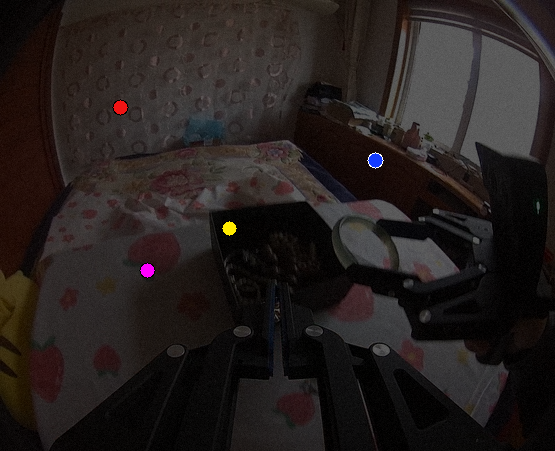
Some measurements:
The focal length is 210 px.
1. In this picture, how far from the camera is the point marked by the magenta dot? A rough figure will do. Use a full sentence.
The range from the camera to the point marked by the magenta dot is 22 centimetres.
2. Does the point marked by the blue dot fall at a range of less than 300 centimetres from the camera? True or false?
True.
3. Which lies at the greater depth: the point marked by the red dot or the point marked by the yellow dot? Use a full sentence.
Of the point marked by the red dot and the point marked by the yellow dot, the camera is farther from the point marked by the red dot.
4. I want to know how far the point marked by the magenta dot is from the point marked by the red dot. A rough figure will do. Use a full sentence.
The distance separating the point marked by the magenta dot and the point marked by the red dot is roughly 191 centimetres.
